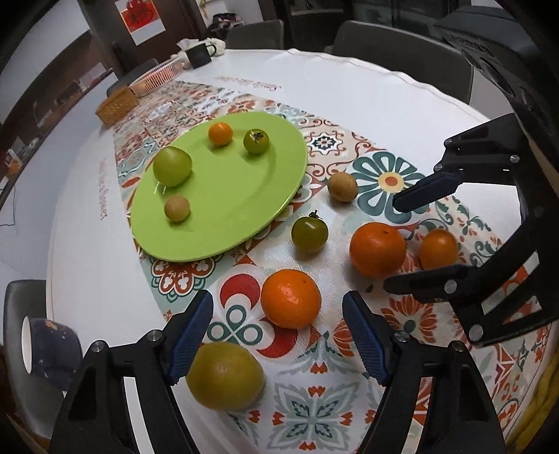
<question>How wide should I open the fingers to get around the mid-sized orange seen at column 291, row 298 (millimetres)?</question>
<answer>around 38 mm</answer>
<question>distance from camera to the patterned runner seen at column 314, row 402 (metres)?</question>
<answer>around 0.117 m</answer>
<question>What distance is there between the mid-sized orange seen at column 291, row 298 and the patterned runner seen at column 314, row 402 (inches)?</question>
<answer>around 3.2 in</answer>
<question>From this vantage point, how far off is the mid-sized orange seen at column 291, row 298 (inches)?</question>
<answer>around 4.8 in</answer>
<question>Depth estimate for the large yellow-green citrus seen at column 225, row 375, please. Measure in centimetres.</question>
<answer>around 10.1 cm</answer>
